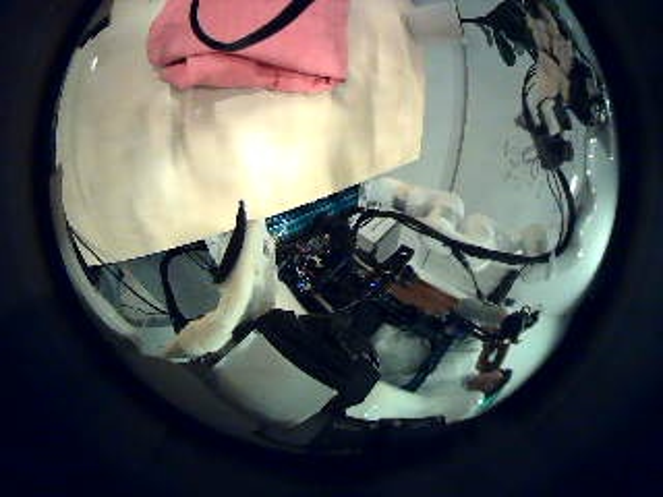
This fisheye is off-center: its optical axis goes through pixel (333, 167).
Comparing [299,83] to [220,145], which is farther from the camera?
[299,83]

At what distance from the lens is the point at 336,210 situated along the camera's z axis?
489mm

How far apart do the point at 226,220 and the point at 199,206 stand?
54 millimetres

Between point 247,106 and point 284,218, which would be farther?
point 284,218

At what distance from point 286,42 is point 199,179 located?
23.3 centimetres

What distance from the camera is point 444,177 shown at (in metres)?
1.040

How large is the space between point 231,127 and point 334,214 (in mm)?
386

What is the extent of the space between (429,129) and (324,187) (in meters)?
1.065

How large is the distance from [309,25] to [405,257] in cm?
44.6

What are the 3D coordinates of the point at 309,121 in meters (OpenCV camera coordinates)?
(-0.047, -0.091, 0.298)

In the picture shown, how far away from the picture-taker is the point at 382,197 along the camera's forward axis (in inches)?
19.18

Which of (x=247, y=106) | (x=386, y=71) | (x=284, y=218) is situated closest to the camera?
(x=247, y=106)

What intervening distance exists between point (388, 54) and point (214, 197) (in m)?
0.574

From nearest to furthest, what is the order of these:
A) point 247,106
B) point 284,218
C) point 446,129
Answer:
1. point 247,106
2. point 284,218
3. point 446,129

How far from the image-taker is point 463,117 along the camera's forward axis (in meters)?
0.843

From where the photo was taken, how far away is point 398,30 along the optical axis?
41.4cm

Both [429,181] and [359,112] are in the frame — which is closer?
[359,112]

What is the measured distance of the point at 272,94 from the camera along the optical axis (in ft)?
0.779

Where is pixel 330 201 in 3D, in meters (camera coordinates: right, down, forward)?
(-0.010, 0.101, 0.459)

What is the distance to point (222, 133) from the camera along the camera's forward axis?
7.97 inches

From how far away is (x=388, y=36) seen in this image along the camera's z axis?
387 millimetres

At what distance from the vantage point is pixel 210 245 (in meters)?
0.238

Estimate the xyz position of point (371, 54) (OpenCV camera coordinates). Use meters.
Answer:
(0.103, -0.307, 0.361)
